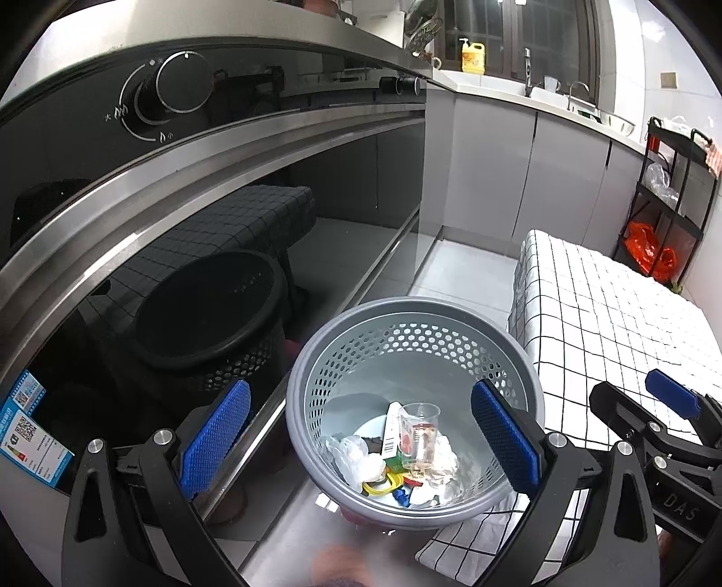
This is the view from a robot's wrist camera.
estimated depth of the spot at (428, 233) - 98.9 cm
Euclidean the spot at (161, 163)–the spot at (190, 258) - 8.8 cm
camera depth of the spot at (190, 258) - 19.2 cm
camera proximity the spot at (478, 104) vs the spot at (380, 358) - The spot at (380, 358)
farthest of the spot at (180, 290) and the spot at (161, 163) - The spot at (180, 290)
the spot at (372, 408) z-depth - 46.5 cm
